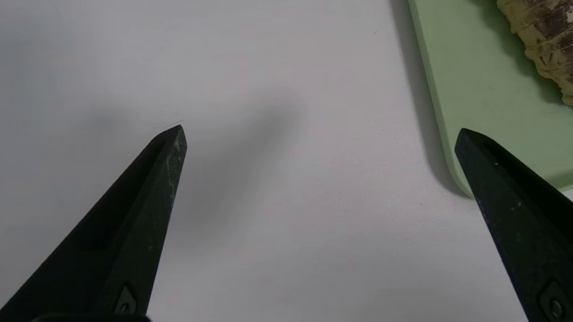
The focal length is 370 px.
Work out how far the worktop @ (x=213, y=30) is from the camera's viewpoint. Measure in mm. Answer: 203 millimetres or so.
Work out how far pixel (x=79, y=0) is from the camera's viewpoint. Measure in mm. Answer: 195 millimetres or so.
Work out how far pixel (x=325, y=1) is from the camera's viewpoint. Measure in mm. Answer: 209 millimetres or so.
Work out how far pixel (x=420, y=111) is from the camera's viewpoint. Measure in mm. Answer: 216 millimetres or so.
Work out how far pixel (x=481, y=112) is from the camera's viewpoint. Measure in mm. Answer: 218 millimetres or so.
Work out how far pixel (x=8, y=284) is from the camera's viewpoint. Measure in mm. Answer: 196 millimetres or so.
